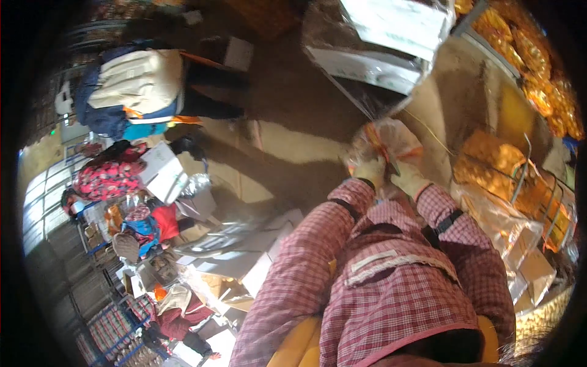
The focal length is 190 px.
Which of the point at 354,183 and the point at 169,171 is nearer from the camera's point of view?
the point at 354,183

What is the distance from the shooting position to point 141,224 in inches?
42.69

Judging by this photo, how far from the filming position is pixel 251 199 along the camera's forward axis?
1501 millimetres

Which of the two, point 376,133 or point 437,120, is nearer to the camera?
point 376,133

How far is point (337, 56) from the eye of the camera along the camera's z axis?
552 mm

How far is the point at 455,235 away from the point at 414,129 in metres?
0.83

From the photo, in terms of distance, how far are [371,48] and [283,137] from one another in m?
0.87

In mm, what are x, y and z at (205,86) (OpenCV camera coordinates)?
(-572, -588, 861)

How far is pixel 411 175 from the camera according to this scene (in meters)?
0.43

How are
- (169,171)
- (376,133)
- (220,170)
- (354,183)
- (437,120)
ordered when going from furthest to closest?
(220,170)
(169,171)
(437,120)
(376,133)
(354,183)

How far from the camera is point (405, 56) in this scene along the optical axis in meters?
0.41

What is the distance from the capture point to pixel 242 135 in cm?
135.4

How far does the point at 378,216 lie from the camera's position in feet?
1.97

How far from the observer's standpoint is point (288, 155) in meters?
1.26

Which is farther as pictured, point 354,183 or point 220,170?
point 220,170

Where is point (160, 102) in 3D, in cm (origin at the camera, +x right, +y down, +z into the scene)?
(-55.5, -33.2, 51.3)

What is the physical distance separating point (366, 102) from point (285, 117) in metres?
0.59

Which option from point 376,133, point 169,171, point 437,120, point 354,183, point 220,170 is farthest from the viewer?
point 220,170

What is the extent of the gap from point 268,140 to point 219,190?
2.329 feet

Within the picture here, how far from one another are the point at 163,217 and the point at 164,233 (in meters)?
0.15

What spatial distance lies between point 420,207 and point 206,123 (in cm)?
167.6

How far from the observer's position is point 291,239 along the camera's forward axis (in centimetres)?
31.5

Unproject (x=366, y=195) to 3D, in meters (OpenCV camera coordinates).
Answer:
(0.147, 0.017, 0.427)
